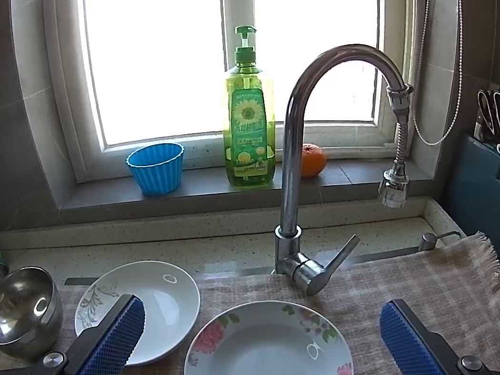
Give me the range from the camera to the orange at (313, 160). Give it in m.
roughly 0.534 m
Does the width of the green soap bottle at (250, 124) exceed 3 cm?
yes
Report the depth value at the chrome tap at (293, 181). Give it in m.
roughly 0.348 m
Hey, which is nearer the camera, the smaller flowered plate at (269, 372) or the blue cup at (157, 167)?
the smaller flowered plate
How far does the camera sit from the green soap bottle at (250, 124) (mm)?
roughly 469 mm
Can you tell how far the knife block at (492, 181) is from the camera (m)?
roughly 0.408 m
